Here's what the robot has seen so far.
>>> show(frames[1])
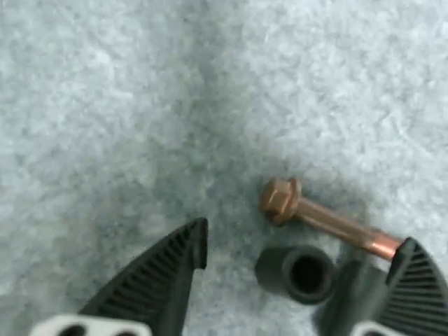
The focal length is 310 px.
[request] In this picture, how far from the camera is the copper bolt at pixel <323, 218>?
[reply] 12.6 centimetres
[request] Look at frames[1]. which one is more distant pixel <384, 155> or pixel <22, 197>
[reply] Pixel <384, 155>
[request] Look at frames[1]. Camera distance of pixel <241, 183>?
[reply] 13.3 centimetres
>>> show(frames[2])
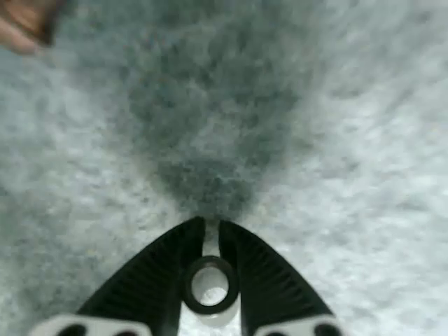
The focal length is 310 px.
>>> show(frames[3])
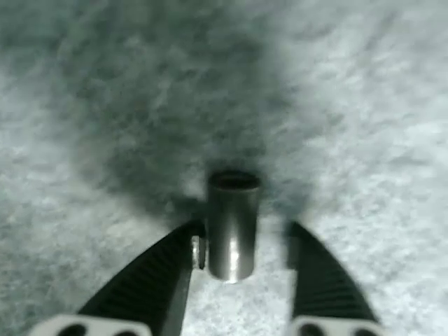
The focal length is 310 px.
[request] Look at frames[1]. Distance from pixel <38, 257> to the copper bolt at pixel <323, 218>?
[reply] 10.7 centimetres
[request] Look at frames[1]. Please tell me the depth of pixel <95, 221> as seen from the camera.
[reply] 11.9 centimetres
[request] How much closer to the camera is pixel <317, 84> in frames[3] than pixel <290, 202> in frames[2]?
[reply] 2.3 centimetres
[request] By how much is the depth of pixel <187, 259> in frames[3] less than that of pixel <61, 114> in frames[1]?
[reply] 2.4 centimetres
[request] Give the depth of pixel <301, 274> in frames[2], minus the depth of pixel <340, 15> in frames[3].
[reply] 4.2 centimetres
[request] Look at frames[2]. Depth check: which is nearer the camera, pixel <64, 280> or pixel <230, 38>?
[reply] Pixel <230, 38>
